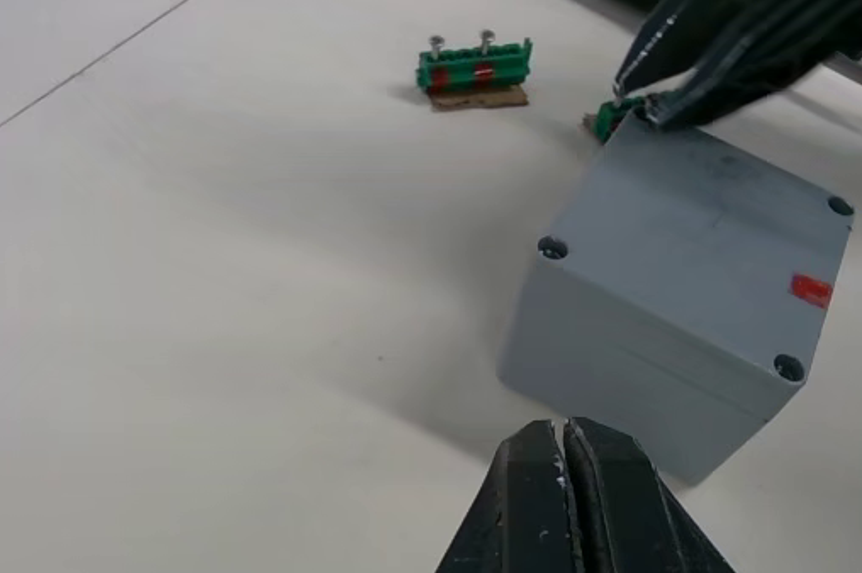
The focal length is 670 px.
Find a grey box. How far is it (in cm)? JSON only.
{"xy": [671, 331], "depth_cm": 16.0}
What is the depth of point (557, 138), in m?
0.276
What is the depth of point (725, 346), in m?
0.157
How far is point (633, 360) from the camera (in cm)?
17.2
